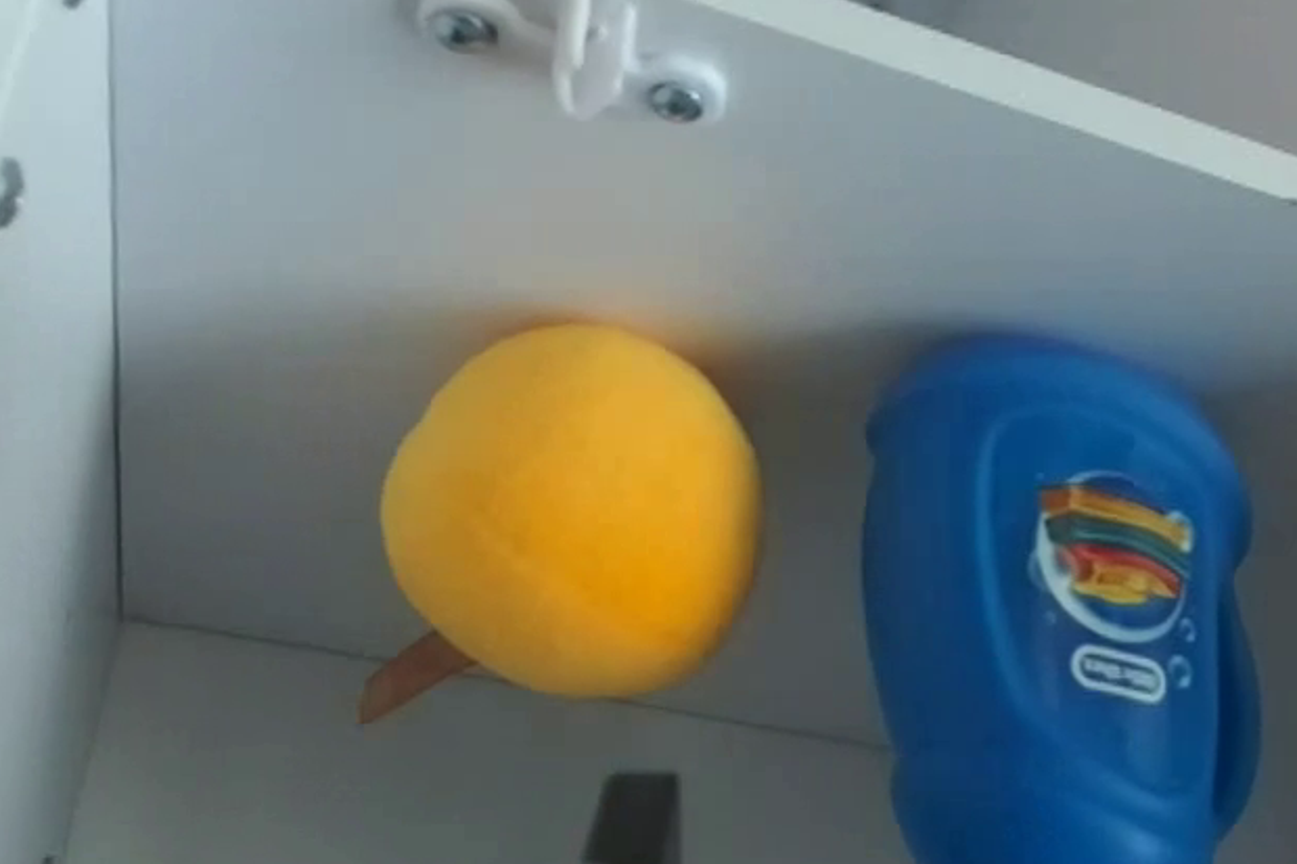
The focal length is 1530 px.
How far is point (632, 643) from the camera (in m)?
0.257
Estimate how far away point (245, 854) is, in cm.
39.9
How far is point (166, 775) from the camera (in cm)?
39.9
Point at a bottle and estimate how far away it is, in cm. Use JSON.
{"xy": [1063, 626], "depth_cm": 24.5}
